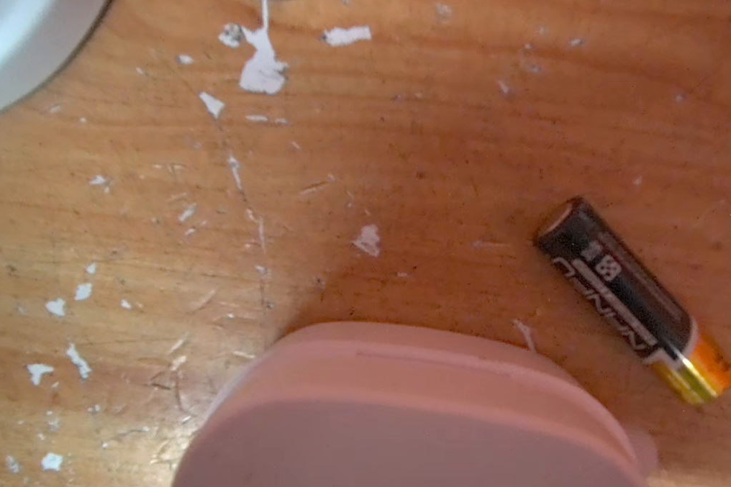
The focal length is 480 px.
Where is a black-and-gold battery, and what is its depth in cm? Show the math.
Location: (604, 270)
Edge pixels: (553, 215), (719, 395)
Span in pixels = √((719 - 553)² + (395 - 215)²) = 245 px
Real span ≈ 5.0 cm
Distance from the camera = focal length · real span / span in pixels = 480 · 5.0 / 245 = 9.8 cm
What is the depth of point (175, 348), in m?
0.120
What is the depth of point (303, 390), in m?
0.077
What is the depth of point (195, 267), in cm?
11.7
